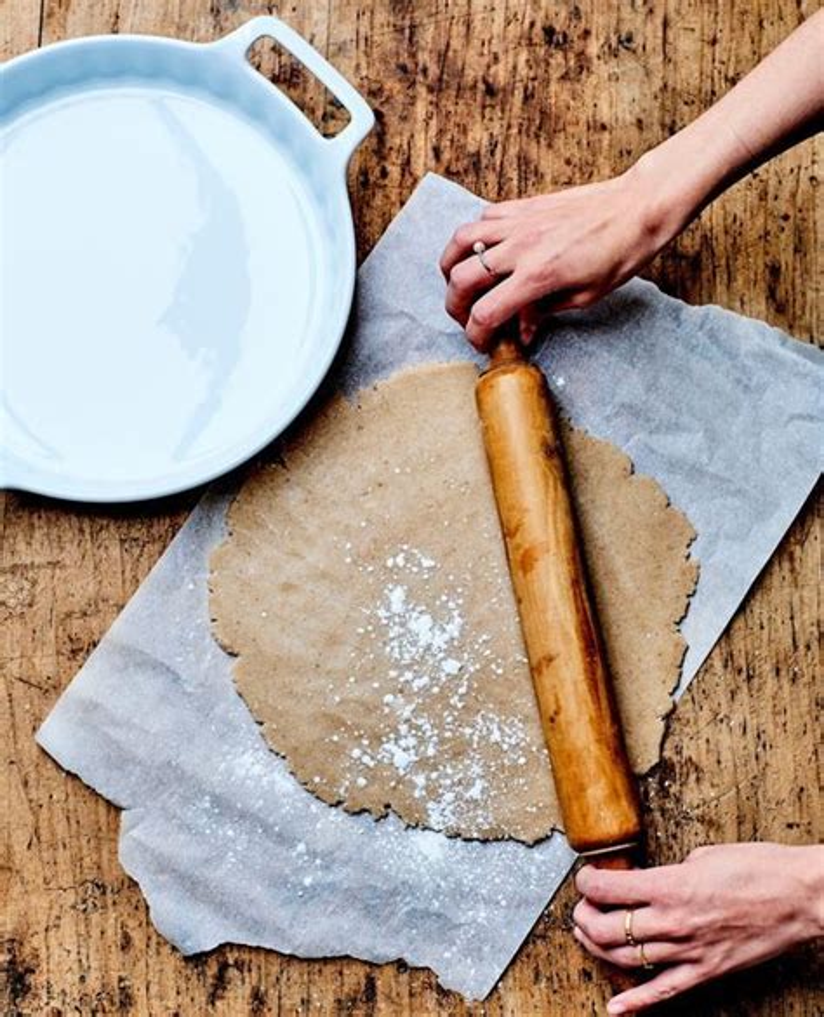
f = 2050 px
The distance between the lens and the pie dish handle seen at 317,70 is 42.1 in.
From the look of it, the rolled dough seen at 430,611 is 42.6 in from the camera.
The scene depth at the spot at pixel 152,797 is 42.4 in.
The distance from the camera to the spot at pixel 586,126 is 43.8 in.
